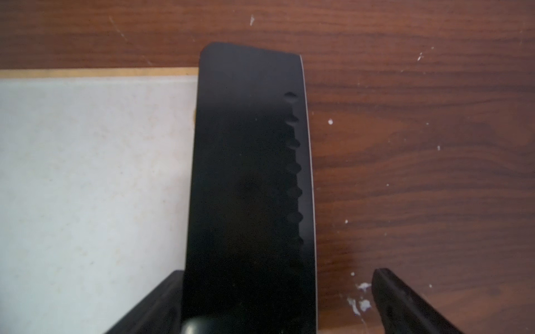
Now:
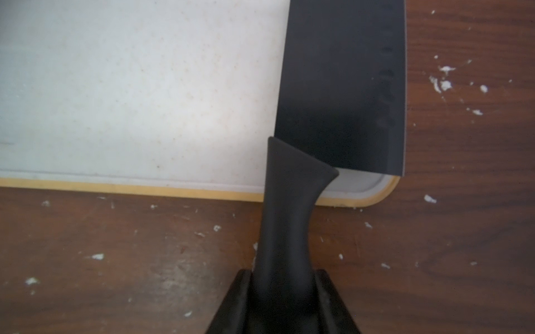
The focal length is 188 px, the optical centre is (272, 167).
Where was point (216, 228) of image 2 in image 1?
out of view
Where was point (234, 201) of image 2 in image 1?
out of view
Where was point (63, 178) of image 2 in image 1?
out of view
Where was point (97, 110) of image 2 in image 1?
out of view
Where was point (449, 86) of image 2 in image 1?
[368, 305]
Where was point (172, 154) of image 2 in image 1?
out of view
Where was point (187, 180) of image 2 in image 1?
out of view
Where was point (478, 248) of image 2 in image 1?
out of view
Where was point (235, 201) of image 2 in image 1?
out of view
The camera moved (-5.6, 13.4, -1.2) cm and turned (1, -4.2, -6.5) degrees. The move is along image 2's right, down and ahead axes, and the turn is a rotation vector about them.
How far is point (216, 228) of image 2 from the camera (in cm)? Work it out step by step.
Match in image 1: out of view, so can't triangulate
Depth ≈ 10.8 cm
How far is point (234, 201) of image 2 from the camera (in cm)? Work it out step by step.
Match in image 1: out of view, so can't triangulate
Depth ≈ 11.0 cm
